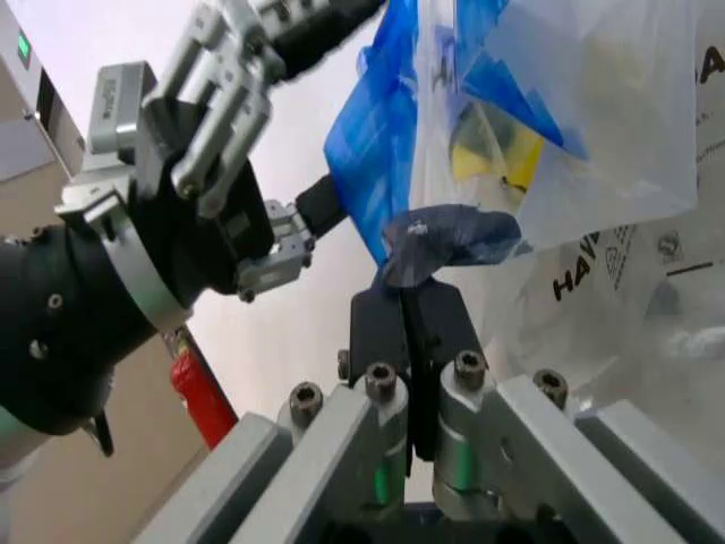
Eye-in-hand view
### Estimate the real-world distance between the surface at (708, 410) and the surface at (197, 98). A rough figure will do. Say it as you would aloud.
Eighteen inches

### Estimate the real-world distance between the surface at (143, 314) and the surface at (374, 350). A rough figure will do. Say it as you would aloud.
Five inches

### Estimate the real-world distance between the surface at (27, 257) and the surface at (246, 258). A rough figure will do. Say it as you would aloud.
Three inches

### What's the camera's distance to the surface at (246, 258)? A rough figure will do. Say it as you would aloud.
Eight inches

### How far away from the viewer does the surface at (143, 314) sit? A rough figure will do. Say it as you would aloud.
Six inches

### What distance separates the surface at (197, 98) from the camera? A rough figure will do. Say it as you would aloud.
Six inches

